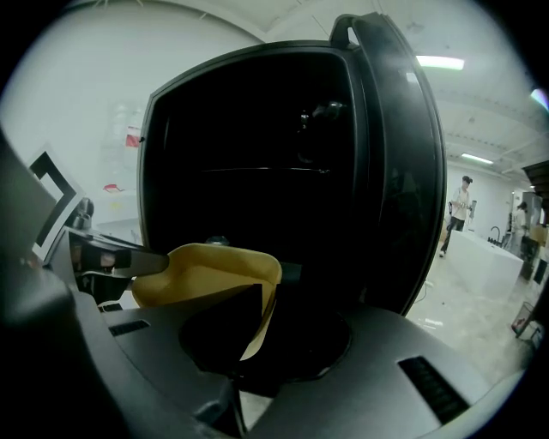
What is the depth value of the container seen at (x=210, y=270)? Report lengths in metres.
Around 0.165 metres.

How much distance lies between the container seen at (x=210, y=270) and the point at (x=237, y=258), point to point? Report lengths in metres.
I get 0.051 metres.

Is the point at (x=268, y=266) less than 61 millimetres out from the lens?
No

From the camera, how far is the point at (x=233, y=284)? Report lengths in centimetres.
Its depth is about 14.9 centimetres.

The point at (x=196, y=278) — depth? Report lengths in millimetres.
Maybe 155 millimetres.

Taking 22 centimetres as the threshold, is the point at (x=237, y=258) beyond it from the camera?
No

